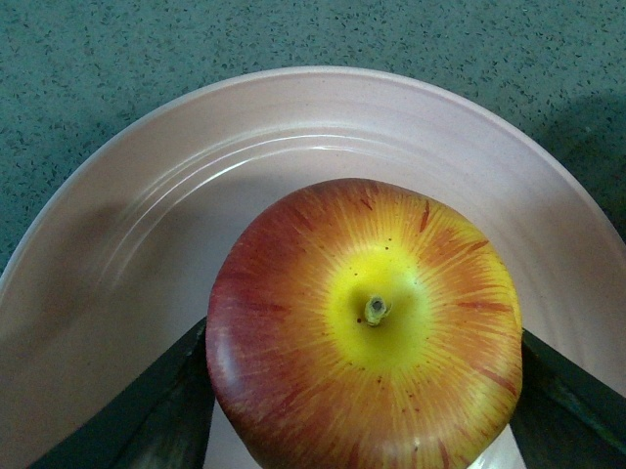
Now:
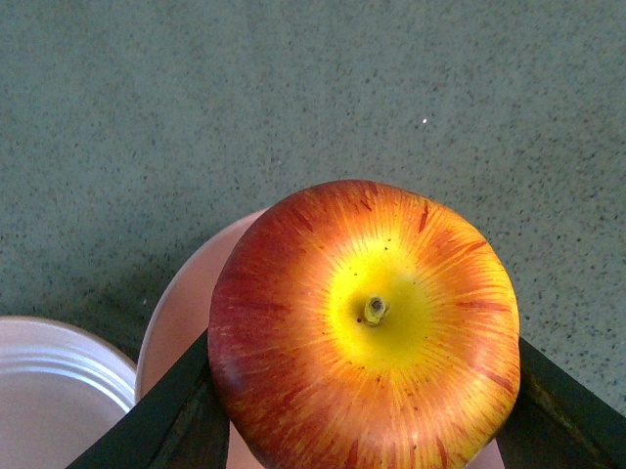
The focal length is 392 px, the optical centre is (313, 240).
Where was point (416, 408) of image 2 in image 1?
moved
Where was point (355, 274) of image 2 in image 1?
moved
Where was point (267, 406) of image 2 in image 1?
moved
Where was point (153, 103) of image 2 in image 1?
out of view
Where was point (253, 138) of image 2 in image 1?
out of view
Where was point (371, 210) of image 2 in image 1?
moved
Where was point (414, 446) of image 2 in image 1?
moved
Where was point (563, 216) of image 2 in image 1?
out of view
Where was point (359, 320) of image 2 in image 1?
moved
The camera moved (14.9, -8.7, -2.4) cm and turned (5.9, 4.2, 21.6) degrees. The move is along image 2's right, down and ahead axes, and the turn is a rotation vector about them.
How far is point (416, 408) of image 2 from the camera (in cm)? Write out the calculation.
Same point in image 1: it moved, so can't triangulate
Estimated depth ≈ 6.8 cm
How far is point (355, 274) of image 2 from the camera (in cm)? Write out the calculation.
Same point in image 1: it moved, so can't triangulate
Estimated depth ≈ 7.8 cm
